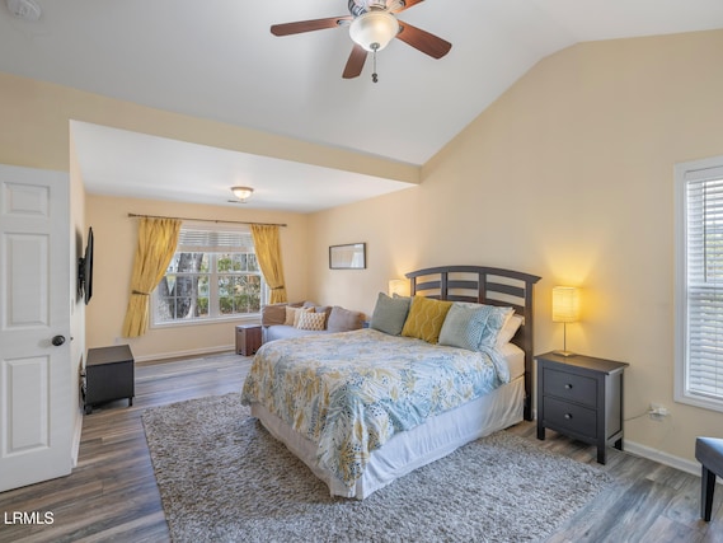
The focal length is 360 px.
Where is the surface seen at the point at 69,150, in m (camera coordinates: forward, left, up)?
(2.52, 2.03, 0.84)

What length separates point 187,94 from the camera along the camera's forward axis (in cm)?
283

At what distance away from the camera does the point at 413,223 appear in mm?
4738

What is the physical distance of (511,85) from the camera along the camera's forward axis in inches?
143

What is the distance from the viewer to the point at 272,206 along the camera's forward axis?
6.16 meters

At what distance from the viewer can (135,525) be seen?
6.59ft

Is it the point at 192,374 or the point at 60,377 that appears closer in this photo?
the point at 60,377

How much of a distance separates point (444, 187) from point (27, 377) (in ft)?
13.4

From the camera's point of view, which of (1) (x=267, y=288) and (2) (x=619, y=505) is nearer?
(2) (x=619, y=505)

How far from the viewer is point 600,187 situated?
3.00 m

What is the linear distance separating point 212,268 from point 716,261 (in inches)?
243

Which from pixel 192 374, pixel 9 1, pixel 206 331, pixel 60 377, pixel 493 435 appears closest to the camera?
pixel 9 1

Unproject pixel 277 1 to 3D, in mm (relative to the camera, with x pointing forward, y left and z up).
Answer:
(2337, 540, 1732)

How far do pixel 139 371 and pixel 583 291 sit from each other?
5384 mm

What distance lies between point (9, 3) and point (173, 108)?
1.03 metres

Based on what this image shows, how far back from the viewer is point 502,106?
371cm

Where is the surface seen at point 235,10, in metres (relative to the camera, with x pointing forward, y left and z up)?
(2.34, 0.81, 1.68)

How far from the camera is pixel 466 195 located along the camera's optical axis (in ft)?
13.3

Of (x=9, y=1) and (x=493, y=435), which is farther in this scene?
(x=493, y=435)

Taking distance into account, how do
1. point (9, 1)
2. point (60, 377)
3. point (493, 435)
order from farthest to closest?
point (493, 435), point (60, 377), point (9, 1)

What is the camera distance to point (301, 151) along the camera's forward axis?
3655 millimetres

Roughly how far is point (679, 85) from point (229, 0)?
10.2 ft

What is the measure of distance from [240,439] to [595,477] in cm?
262
